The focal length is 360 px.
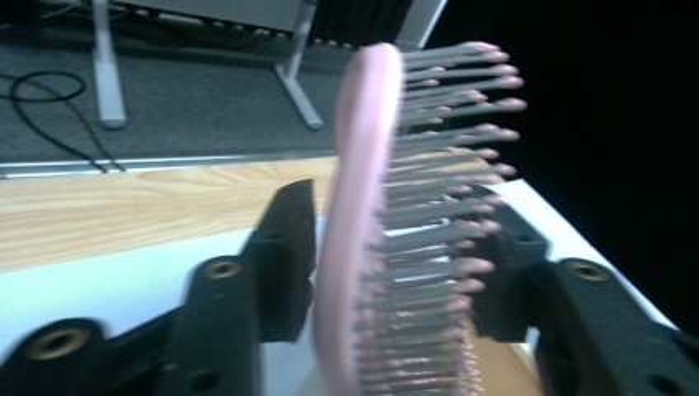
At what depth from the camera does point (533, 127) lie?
1024 millimetres

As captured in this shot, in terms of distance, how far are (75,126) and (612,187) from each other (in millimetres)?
1510

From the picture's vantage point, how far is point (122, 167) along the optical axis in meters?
1.05

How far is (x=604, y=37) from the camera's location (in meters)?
0.87

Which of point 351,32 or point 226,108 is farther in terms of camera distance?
point 351,32

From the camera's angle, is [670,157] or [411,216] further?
[670,157]

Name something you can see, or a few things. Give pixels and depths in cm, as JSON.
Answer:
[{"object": "pink hairbrush", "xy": [363, 248], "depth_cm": 6.6}]

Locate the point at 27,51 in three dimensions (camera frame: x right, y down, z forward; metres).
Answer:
(-1.121, -0.509, 1.238)

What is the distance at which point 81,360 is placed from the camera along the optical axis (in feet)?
0.18

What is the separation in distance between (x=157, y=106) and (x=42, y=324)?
1281mm

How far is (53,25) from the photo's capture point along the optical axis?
1383mm

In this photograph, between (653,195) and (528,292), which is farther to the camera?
(653,195)

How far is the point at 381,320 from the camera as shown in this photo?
72mm

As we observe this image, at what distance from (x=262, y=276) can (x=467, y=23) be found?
1.32m

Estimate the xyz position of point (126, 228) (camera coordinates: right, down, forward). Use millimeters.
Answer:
(-169, 23, 270)

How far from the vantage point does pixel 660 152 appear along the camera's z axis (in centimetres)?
77.4

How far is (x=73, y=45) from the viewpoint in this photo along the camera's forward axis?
135.3cm

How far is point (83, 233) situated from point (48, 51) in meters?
1.46
